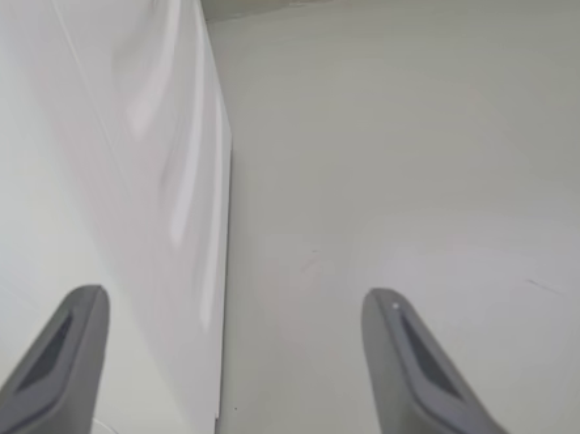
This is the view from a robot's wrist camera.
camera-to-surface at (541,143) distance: 0.654 metres
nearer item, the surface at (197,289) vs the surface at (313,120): The surface at (197,289)
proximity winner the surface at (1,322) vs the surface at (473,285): The surface at (1,322)
